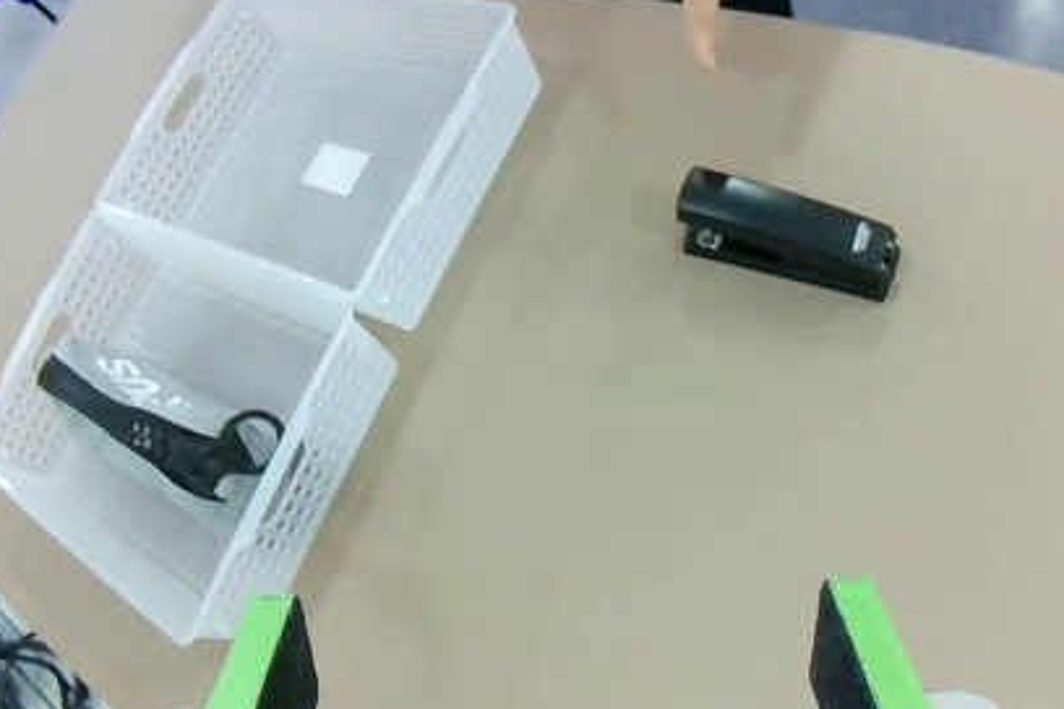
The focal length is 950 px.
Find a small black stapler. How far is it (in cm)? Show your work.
Location: (788, 233)
Edge pixels: (677, 205), (899, 264)
Apparent size = sqrt((899 - 677)^2 + (264 - 205)^2) = 230 px
True size ≈ 11.9 cm
Distance from the camera = focal length * true size / apparent size = 950 * 11.9 / 230 = 49.2 cm
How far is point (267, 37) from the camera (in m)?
0.733
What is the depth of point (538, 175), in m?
0.597
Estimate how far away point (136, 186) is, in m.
0.679
